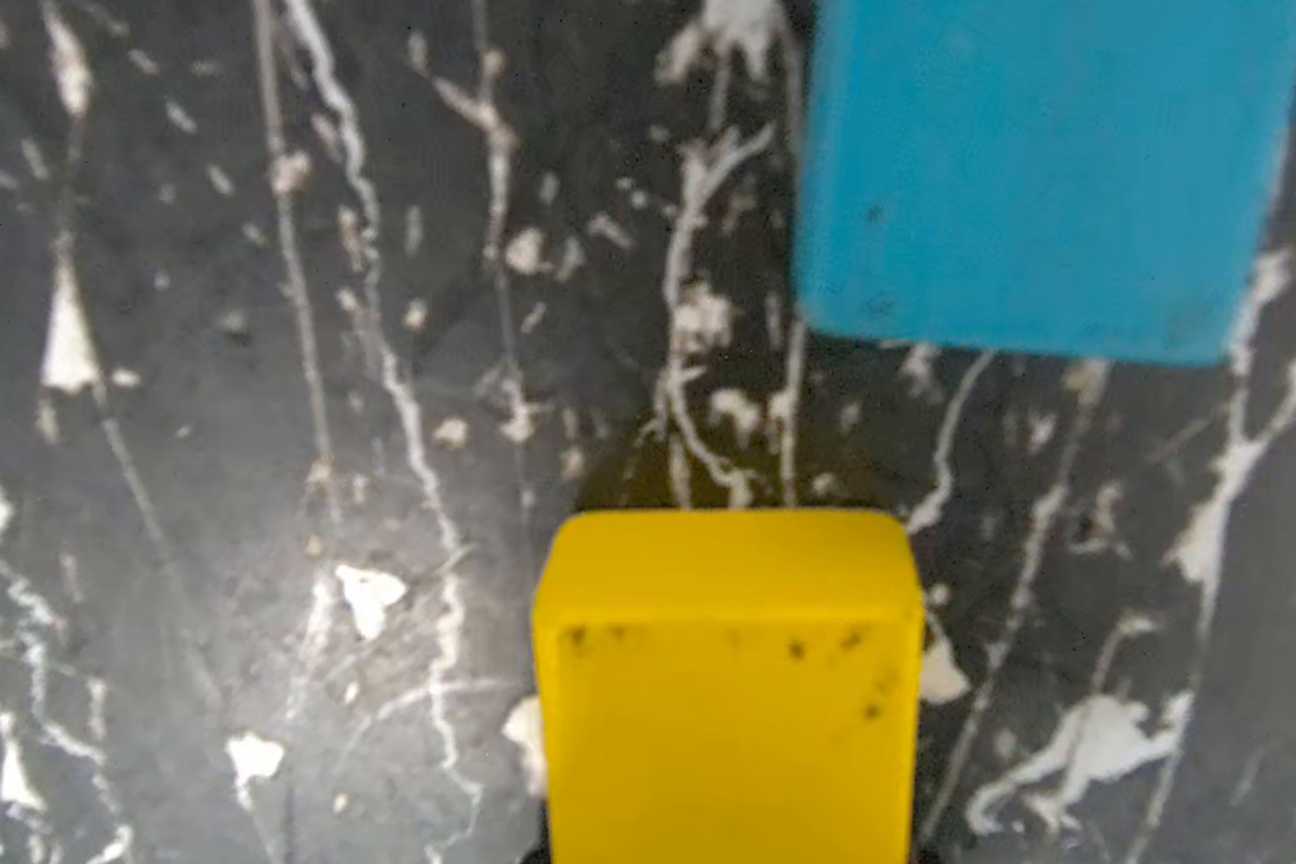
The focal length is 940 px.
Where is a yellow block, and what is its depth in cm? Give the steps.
Pixel: (722, 630)
Opposite edges: (552, 847), (908, 847)
Size in pixels = 908 - 552 = 356 px
Real size ≈ 2.6 cm
Distance = focal length · real size / size in pixels = 940 · 2.6 / 356 = 6.9 cm
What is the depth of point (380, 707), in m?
0.087
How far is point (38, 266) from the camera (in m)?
0.074
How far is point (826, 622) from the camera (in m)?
0.064
